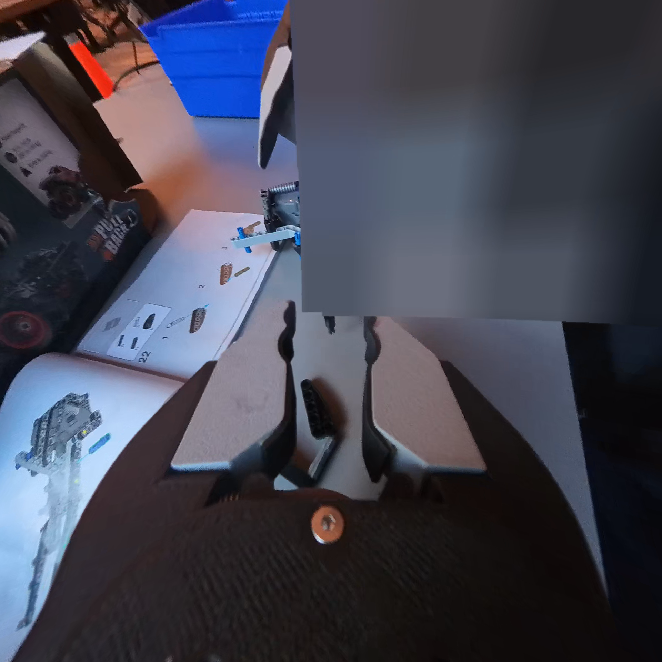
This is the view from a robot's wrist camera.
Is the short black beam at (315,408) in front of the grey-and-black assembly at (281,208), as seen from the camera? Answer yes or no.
Yes
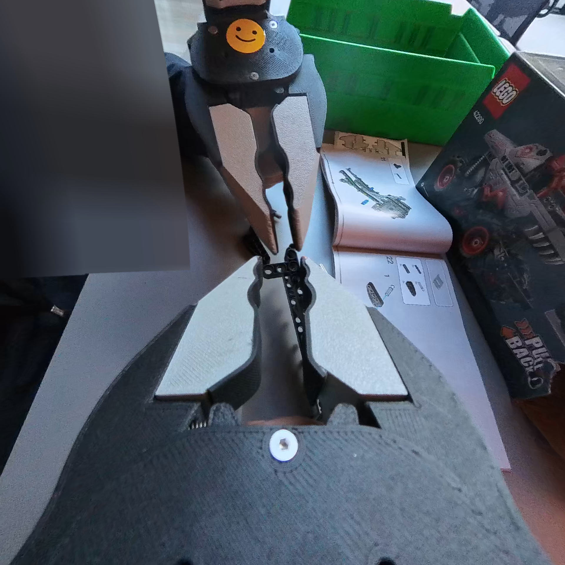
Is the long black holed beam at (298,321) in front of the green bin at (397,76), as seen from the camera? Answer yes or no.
Yes
